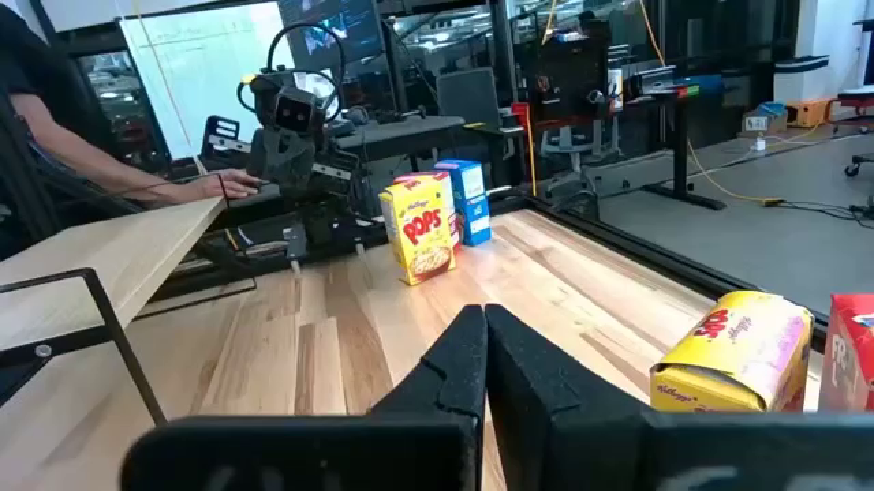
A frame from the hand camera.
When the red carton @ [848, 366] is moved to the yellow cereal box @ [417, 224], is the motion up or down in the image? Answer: Up
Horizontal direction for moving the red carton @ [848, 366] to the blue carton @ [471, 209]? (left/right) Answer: Left
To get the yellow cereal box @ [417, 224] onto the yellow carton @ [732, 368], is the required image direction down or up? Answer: Down
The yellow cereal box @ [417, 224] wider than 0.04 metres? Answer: Yep
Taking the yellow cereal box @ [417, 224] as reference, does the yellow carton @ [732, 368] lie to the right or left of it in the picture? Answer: Right
